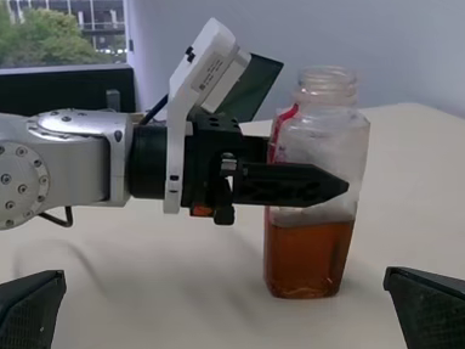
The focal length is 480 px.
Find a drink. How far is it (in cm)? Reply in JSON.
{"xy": [308, 252], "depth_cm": 34.6}
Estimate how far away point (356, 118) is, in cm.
31.1
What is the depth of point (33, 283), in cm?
9.1
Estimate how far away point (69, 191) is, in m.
0.312
